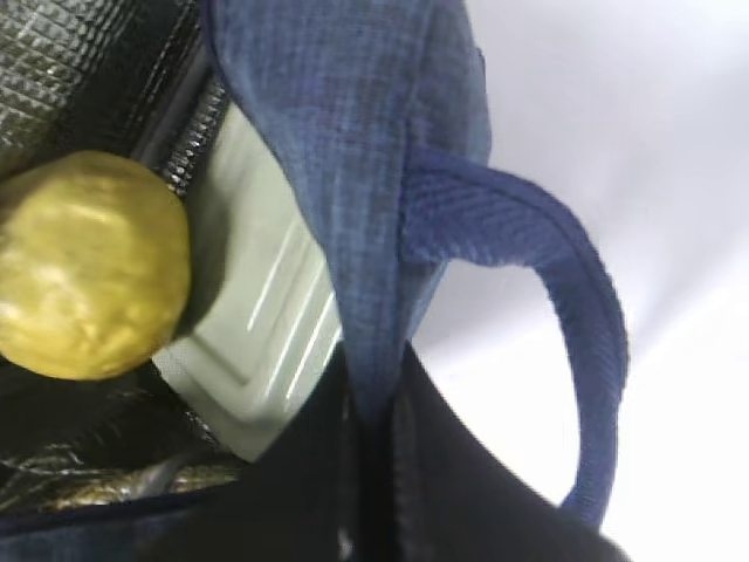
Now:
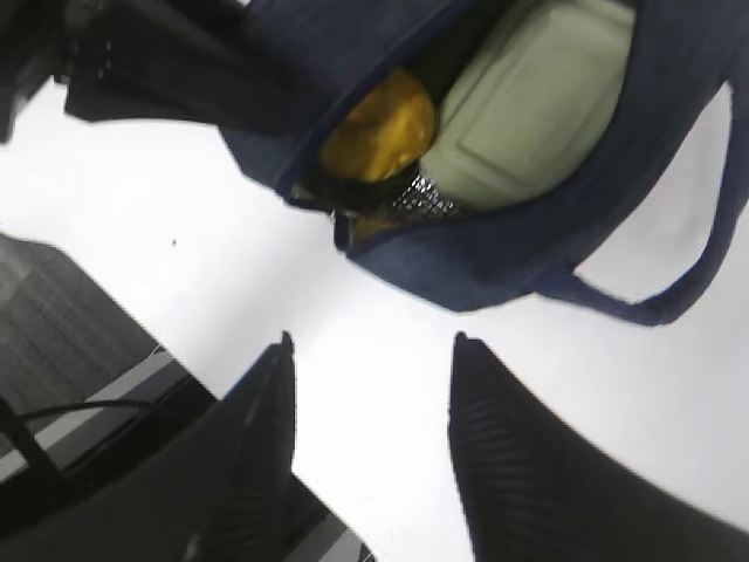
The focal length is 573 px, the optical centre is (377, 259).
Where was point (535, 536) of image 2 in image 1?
on the gripper
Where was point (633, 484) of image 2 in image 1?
on the gripper
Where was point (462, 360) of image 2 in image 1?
on the gripper
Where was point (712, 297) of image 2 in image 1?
out of view
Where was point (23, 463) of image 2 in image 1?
out of view
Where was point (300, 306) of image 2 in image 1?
out of view
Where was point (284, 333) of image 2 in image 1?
out of view
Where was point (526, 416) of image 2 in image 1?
on the gripper
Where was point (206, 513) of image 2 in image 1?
on the gripper
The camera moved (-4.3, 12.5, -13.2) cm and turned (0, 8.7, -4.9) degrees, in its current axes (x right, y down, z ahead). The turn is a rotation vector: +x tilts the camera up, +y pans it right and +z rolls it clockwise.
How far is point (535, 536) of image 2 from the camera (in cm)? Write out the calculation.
Same point in image 1: it moves with the camera, so can't triangulate
Depth ≈ 6.9 cm
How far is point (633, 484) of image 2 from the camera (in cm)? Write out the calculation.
Same point in image 1: it moves with the camera, so can't triangulate
Depth ≈ 7.2 cm
